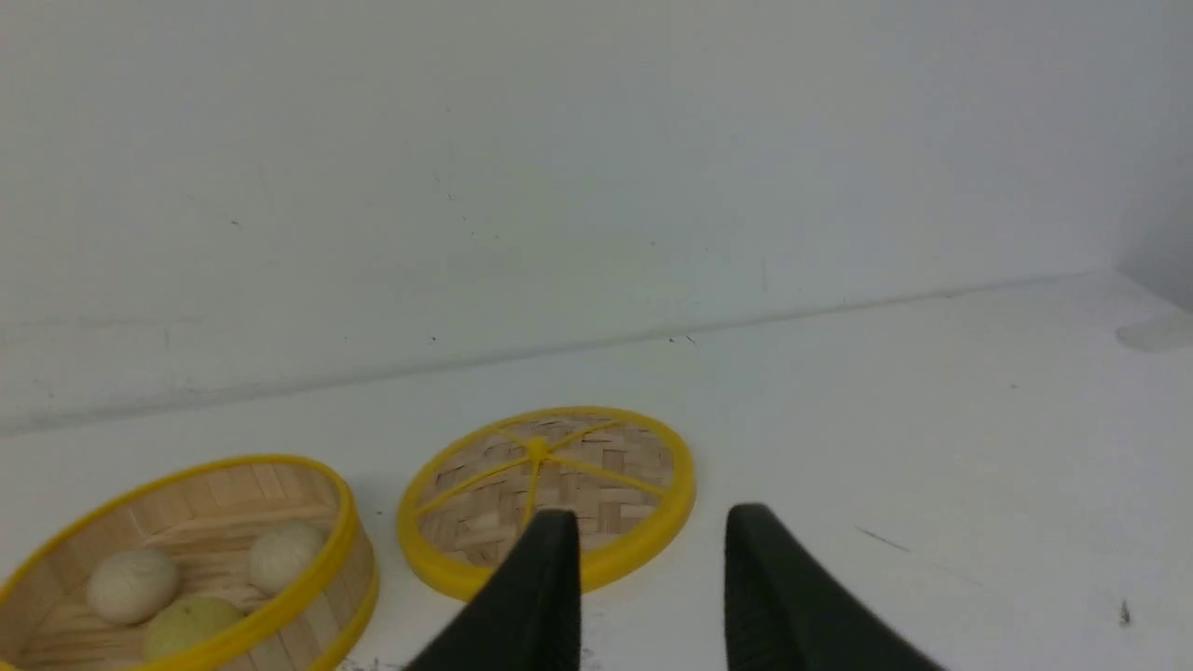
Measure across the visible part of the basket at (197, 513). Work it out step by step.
True size ≈ 22.9 cm
Edges: (24, 563), (374, 563)
Apparent size = 374 − 24 = 350 px
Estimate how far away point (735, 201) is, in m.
0.801
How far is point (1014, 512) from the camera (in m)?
0.536
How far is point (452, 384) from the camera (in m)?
0.842
